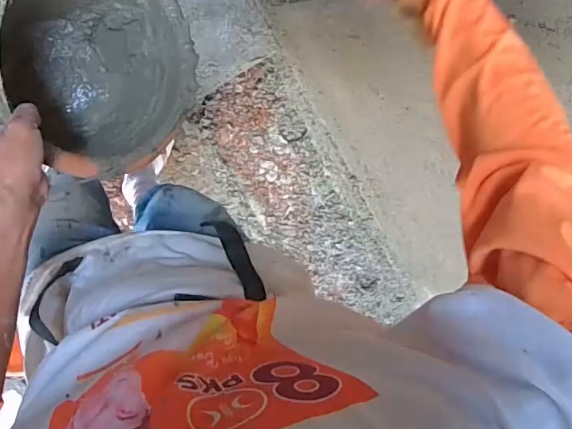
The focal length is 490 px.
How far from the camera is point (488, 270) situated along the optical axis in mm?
337

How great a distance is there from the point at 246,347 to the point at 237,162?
1000 millimetres

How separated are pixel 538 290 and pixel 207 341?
21.1 centimetres

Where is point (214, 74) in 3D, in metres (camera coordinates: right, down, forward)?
(-0.179, -0.349, 1.183)

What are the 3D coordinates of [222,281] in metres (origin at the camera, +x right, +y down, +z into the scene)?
(-0.058, 0.062, 0.450)

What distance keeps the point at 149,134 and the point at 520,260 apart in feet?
1.30

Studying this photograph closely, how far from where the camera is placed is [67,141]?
0.57 metres

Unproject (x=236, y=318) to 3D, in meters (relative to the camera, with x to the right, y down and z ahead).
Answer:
(-0.035, 0.076, 0.351)

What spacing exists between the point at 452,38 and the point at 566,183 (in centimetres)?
16.1

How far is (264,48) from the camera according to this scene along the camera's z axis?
3.884 feet

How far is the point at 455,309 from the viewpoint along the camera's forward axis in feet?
0.97

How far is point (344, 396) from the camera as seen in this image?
0.25m

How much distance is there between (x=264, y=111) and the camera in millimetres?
1263

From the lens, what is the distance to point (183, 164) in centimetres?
126.7

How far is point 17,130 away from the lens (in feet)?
1.18

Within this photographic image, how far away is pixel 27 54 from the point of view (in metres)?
0.52
